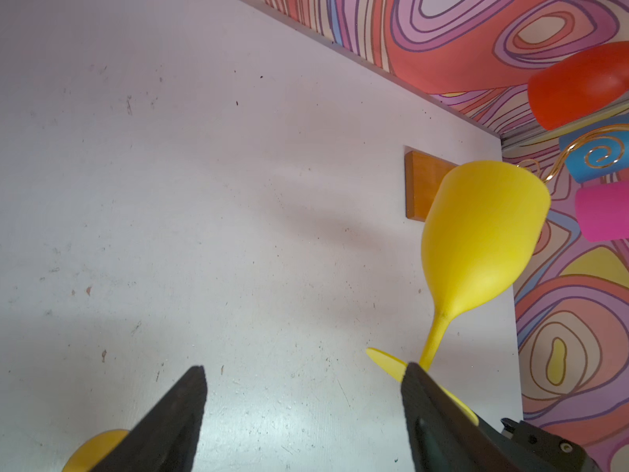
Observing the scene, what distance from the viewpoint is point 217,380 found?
0.309 meters

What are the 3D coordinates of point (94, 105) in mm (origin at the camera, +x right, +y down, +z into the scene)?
(-248, -137, 281)

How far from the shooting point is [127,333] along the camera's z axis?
27.1 cm

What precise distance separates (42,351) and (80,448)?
9.4 cm

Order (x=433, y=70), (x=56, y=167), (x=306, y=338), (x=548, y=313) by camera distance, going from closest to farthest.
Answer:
1. (x=56, y=167)
2. (x=306, y=338)
3. (x=433, y=70)
4. (x=548, y=313)

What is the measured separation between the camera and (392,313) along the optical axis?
0.455 m

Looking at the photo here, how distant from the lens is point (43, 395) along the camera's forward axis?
9.21 inches

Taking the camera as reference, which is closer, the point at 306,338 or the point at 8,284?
the point at 8,284

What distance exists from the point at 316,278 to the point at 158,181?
0.786 feet

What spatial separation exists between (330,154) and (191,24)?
0.847 feet

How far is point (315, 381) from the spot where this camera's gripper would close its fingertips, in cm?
30.9

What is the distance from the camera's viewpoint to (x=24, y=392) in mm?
228

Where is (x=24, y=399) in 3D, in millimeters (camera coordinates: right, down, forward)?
(-264, 139, 227)

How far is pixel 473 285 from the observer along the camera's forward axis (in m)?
0.197

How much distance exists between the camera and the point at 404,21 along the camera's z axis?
462mm

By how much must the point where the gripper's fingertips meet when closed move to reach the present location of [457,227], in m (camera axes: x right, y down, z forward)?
(0.113, -0.055, 0.110)

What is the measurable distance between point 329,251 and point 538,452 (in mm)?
278

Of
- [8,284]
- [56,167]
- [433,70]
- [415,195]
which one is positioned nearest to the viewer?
[8,284]

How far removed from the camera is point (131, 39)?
0.308 meters

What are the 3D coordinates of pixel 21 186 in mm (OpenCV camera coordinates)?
(-289, -45, 242)

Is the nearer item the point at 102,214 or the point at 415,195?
the point at 102,214

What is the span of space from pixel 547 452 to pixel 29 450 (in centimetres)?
42.1

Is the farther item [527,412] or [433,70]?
[527,412]

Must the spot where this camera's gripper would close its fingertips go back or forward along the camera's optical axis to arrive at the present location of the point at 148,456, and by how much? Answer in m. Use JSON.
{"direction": "back", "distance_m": 0.035}

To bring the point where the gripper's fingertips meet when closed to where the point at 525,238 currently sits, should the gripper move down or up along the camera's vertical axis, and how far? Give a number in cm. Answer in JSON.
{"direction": "up", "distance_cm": 4.8}

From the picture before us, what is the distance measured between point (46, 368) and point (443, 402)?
339 mm

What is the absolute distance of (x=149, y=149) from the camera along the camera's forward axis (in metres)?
0.303
